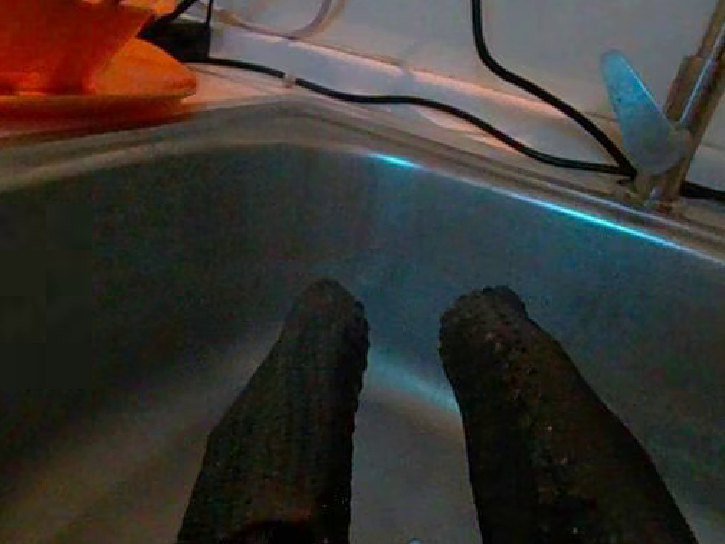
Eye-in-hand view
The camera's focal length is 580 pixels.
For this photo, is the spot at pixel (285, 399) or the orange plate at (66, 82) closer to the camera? the spot at pixel (285, 399)
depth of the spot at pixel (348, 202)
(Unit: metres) about 0.38 m
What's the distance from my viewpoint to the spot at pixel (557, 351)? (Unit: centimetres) about 8 cm
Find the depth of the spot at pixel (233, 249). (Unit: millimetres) about 362 mm
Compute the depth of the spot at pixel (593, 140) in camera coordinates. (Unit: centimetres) about 39 cm
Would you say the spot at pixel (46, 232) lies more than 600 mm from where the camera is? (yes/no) no
